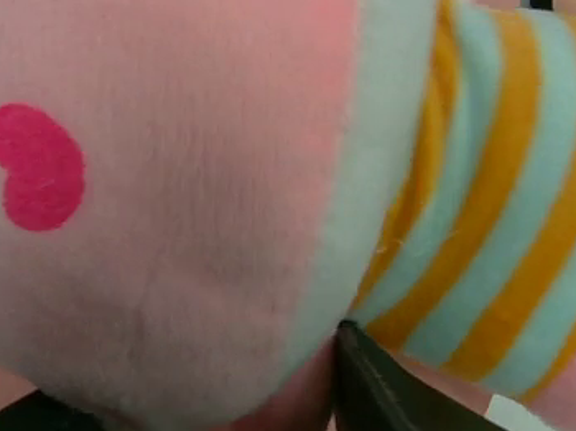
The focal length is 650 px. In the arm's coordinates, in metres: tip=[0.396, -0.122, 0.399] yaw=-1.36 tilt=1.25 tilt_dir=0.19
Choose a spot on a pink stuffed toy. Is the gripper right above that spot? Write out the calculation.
Pink stuffed toy: pixel (201, 125)
Where the gripper would land: (238, 340)
Offset right in the image ≈ -0.007 m
Offset up in the image ≈ 0.010 m
Image right, in the arm's axes = (cos(yaw), sin(yaw)) = (cos(-1.36), sin(-1.36)) = (0.209, -0.978)
Image up, in the arm's axes = (-sin(yaw), cos(yaw)) = (0.978, 0.209)
Move = offset right · image right + offset up · image up = -0.007 · (0.209, -0.978) + 0.010 · (0.978, 0.209) = (0.008, 0.009) m
Target = tip + move = (0.396, -0.122) + (0.008, 0.009) = (0.404, -0.113) m
Length of the move = √(0.008² + 0.009²) = 0.012 m
Lined up (within 0.02 m)? 0.012 < 0.02, so yes
